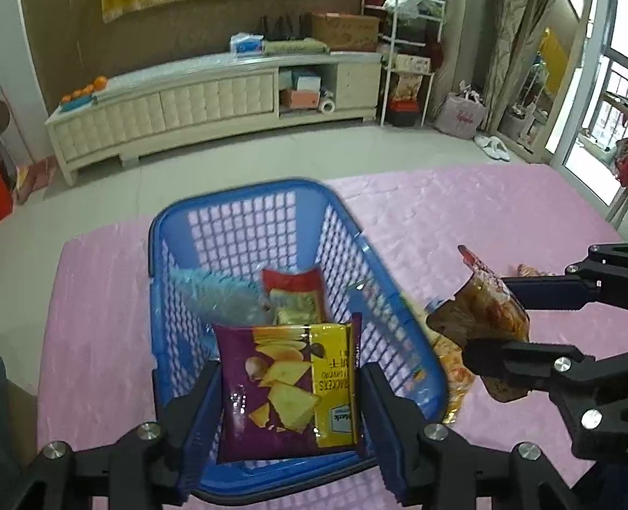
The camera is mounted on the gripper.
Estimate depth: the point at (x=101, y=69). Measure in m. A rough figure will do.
Depth: 1.27 metres.

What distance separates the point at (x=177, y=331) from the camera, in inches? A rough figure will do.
Estimated at 10 inches.

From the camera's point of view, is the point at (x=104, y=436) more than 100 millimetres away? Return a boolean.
True

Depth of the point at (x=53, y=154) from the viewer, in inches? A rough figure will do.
The camera is 55 inches from the point at (x=53, y=154).

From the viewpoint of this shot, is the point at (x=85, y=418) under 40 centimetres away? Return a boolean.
True

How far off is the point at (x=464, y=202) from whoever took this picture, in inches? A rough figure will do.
It's 21 inches away.

